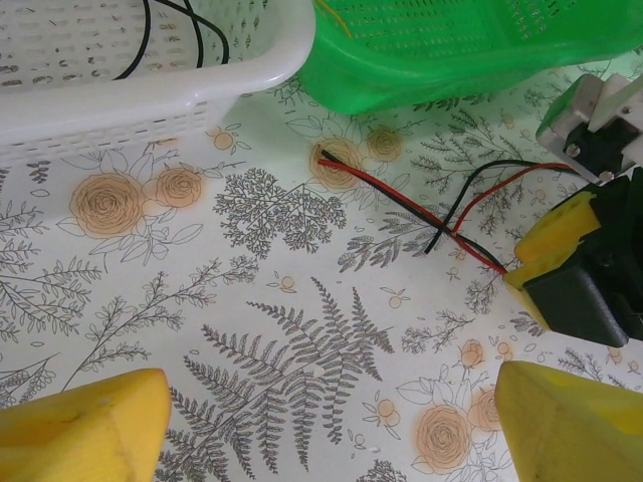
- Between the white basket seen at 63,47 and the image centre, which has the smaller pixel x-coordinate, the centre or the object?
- The object
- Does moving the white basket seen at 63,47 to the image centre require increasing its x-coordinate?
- Yes
